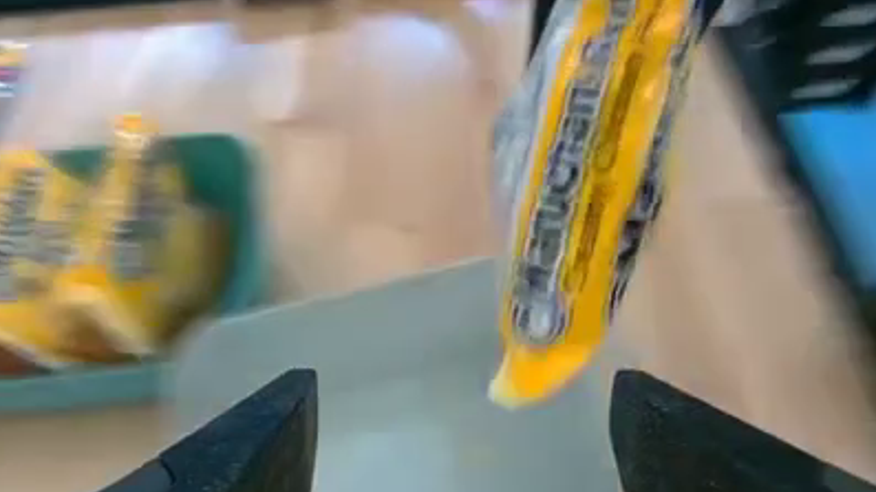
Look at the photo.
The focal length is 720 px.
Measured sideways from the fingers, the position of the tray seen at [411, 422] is 0.2 centimetres to the left.
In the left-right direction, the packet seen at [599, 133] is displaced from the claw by 3.9 centimetres to the right.
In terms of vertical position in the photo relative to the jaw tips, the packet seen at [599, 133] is further up.
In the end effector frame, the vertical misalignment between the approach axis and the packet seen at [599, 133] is 2.8 centimetres up.
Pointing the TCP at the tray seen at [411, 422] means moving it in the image down.
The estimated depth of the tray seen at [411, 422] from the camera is 38.4 centimetres.
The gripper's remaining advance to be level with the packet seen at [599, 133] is 7.8 centimetres.
